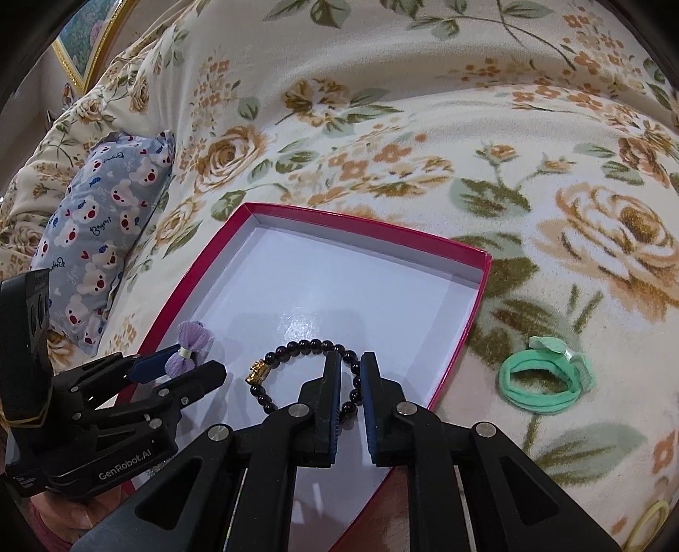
### Is the spot at pixel (525, 427) located more distant from the camera compared to the spot at pixel (514, 107)? Write 1 for yes and 0 for no.
0

### Find which of the spot at pixel (216, 284) and the spot at pixel (276, 125) lies farther from the camera.
spot at pixel (276, 125)

### distance camera the spot at pixel (256, 297)
(Unit: m)
0.191

### Need depth of the spot at pixel (206, 249) from the camera. (Unit: m)
0.207

### Let me check the distance from the spot at pixel (276, 125) to the spot at pixel (514, 107). (Unit: m)
0.338

### Check whether the distance from the camera to the spot at pixel (217, 321) exceeds 0.3 m. Write 1 for yes and 0 for no.
0

### Kindly provide the distance between the spot at pixel (256, 297) and the spot at pixel (525, 427). (Unit: m)
0.193

